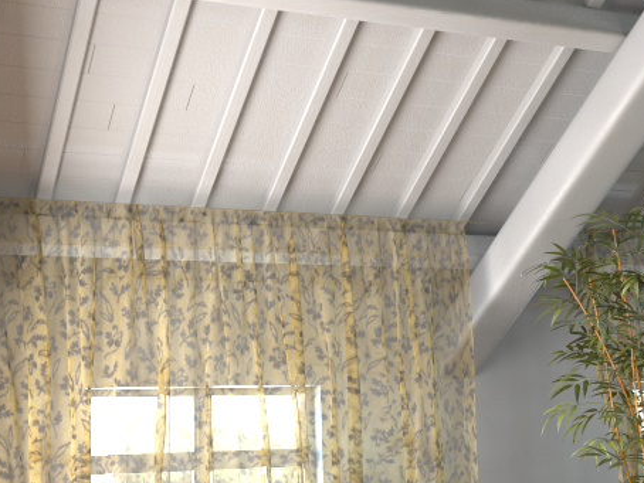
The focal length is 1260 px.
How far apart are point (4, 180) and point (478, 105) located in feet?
8.67

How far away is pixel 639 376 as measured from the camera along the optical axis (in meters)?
6.91

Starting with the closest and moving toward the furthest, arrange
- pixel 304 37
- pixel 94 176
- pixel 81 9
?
pixel 81 9 → pixel 304 37 → pixel 94 176

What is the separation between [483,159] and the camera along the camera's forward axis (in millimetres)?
7644

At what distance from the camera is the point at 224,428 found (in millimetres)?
13483

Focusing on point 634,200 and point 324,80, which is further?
point 634,200

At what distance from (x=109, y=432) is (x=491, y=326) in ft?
22.5

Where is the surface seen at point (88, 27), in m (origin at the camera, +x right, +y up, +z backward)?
(-1.10, 1.02, -6.18)

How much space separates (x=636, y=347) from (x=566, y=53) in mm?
1677

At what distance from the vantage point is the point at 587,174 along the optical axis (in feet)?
22.9

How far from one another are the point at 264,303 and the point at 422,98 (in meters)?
6.95

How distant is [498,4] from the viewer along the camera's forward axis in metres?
6.37

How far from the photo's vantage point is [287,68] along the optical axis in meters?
6.72

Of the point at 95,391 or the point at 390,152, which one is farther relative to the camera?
the point at 95,391

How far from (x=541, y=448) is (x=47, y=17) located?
4.59 metres

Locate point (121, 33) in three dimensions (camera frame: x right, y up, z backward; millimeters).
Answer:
(-968, 1017, -6330)

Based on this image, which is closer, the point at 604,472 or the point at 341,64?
the point at 341,64

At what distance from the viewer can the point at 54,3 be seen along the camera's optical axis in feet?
20.1

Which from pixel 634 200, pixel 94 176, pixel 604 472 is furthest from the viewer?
pixel 604 472

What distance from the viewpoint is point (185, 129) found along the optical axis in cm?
697

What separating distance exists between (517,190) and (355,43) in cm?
184

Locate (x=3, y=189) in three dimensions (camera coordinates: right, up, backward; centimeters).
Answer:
(-171, 28, -712)

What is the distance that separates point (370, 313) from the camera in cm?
1327
